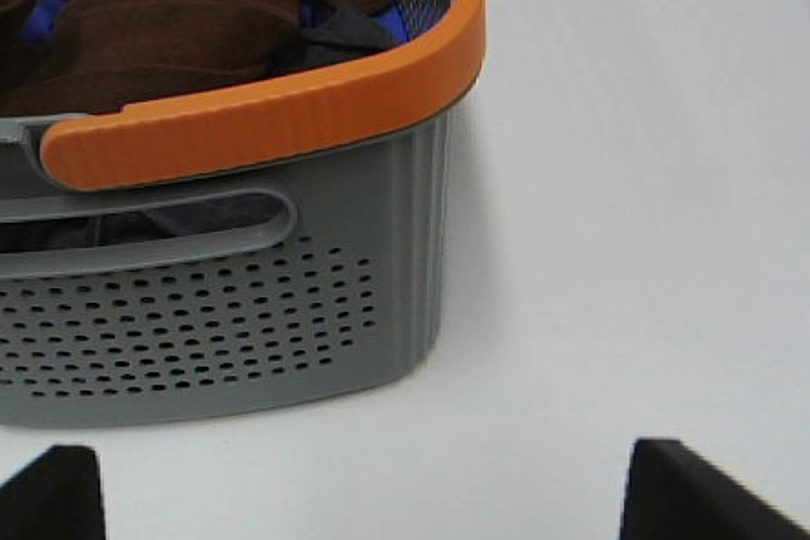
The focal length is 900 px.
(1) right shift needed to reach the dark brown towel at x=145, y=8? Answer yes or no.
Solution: No
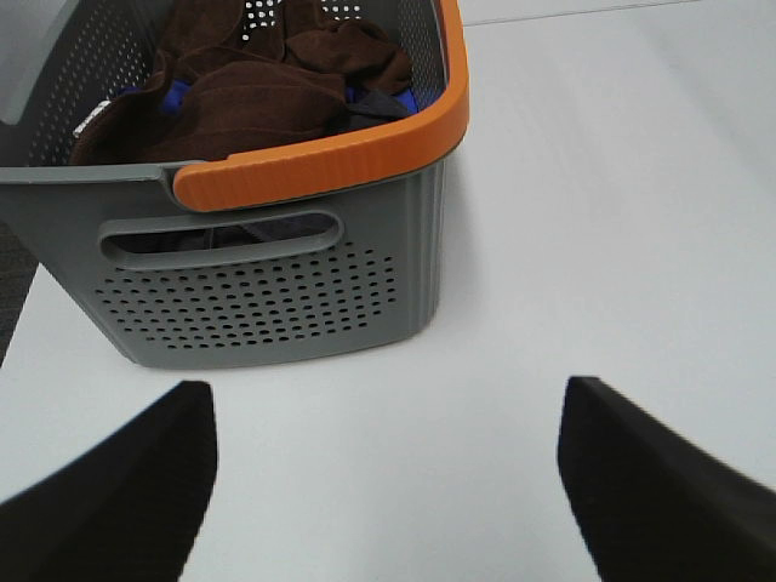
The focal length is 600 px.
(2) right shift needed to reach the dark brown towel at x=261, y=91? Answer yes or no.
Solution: No
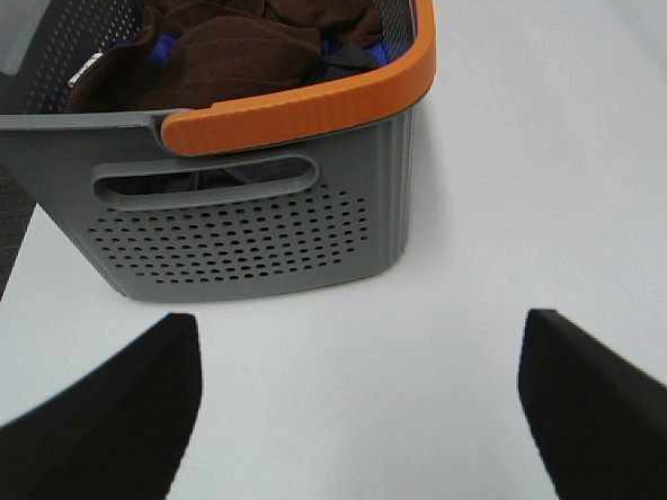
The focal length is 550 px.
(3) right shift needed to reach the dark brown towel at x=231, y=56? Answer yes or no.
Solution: No
